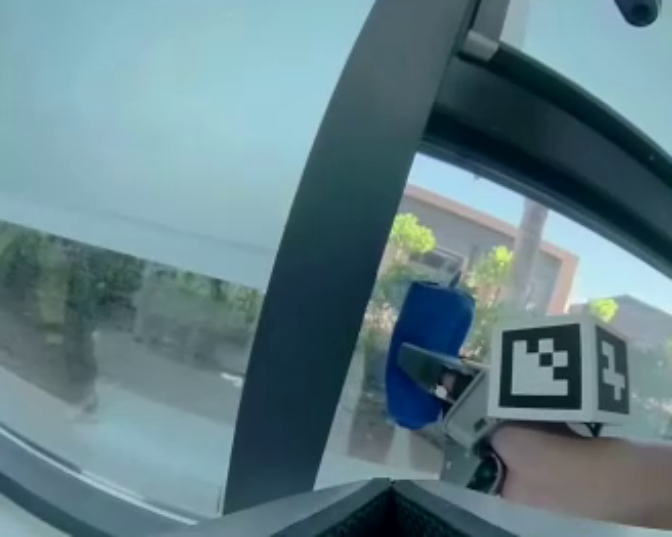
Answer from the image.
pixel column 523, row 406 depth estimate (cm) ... 15
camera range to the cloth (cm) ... 28
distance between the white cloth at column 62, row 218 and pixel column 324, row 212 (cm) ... White cloth not visible.
